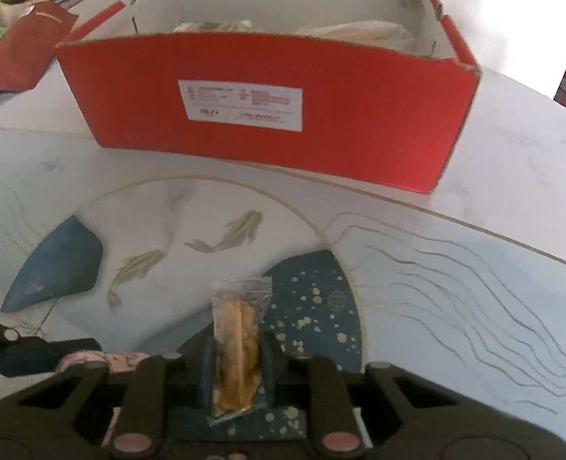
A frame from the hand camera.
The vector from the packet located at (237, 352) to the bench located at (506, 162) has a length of 28.1 cm.
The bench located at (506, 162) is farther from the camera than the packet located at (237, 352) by 14.4 cm.
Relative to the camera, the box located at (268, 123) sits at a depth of 22.0 cm.
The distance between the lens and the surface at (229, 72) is 18.9 cm.
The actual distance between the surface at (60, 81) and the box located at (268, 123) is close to 33.5 cm.
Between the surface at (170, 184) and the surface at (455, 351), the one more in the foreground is the surface at (455, 351).
